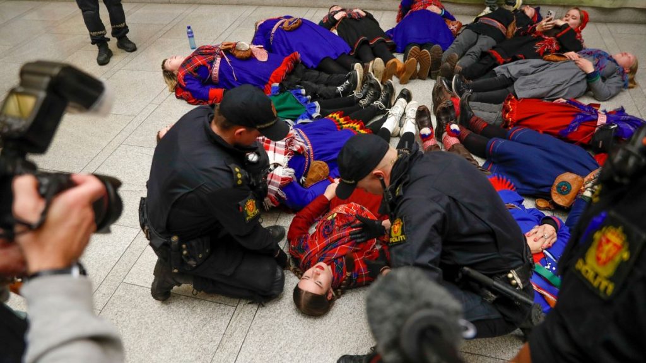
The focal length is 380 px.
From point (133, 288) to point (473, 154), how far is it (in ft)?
7.97

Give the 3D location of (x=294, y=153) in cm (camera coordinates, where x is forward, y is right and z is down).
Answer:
(257, -19, -19)

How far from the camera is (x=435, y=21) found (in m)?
3.93

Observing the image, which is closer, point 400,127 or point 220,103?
point 220,103

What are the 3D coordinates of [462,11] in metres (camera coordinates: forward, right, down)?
(4.94, 1.81, -2.21)

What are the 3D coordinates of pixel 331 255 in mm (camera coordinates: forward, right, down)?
(2033, 45, 395)

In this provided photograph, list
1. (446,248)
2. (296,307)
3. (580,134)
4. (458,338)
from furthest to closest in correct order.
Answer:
(580,134), (296,307), (446,248), (458,338)

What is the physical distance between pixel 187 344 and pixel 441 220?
4.60ft

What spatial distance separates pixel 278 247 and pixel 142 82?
9.28ft

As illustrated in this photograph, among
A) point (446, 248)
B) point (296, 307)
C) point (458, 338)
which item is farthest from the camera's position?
point (296, 307)

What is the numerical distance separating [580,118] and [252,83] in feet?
8.38

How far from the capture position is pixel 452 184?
4.85ft

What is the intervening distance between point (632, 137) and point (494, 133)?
82.2 inches

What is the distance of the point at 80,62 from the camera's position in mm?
4406

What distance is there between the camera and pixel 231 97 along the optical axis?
1.72m

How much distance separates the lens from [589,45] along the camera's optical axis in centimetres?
417

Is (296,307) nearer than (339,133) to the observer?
Yes

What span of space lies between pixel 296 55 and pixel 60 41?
342cm

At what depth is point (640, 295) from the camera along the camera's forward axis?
765mm

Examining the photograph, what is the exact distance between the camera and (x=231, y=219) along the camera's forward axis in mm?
1711

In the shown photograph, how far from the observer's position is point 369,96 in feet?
10.9

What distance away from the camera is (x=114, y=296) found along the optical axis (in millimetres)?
2127
